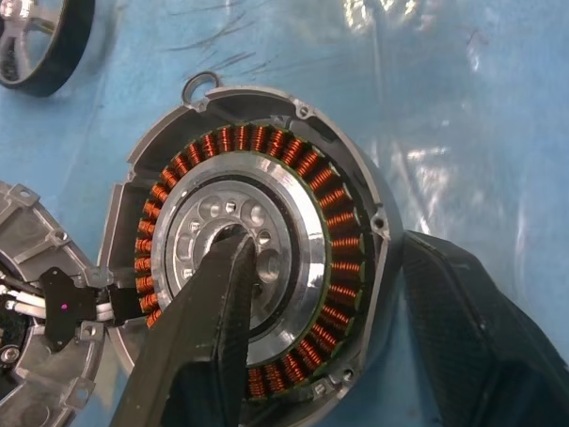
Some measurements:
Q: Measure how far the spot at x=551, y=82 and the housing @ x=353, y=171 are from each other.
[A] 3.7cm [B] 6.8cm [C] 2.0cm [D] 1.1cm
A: B
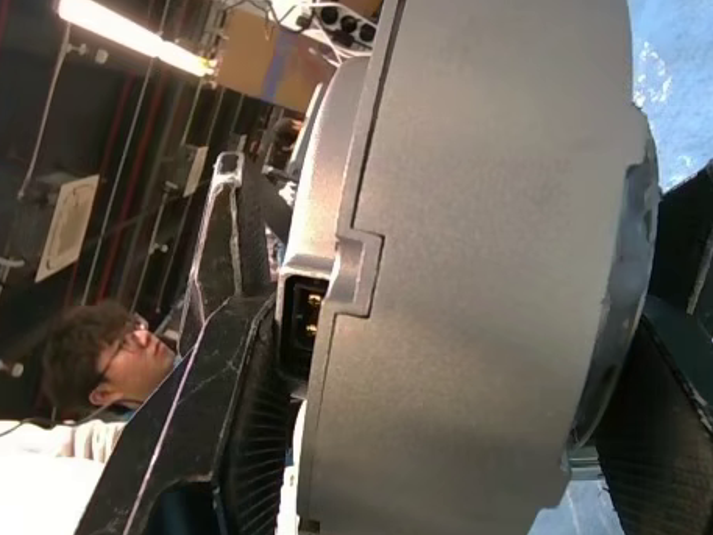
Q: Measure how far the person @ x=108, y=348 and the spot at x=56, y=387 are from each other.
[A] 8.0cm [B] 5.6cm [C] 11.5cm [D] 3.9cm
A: C
